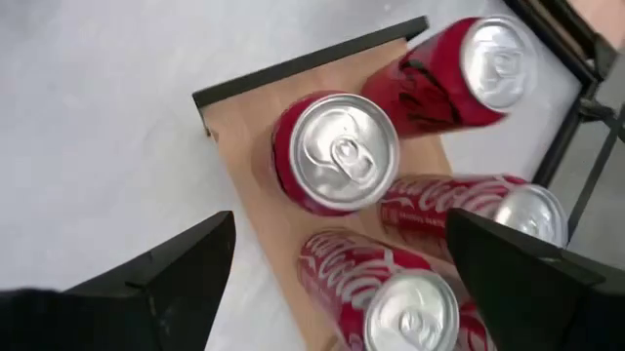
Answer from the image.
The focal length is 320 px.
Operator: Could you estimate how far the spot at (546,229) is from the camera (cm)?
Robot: Roughly 18.7 cm from the viewpoint.
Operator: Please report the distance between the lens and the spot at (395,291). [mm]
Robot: Maybe 157 mm.
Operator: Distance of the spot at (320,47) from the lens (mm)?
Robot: 433 mm from the camera.
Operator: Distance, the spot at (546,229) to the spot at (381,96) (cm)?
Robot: The distance is about 14.1 cm.
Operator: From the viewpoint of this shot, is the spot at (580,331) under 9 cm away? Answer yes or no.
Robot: yes
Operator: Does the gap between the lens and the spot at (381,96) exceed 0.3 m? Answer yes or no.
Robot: no
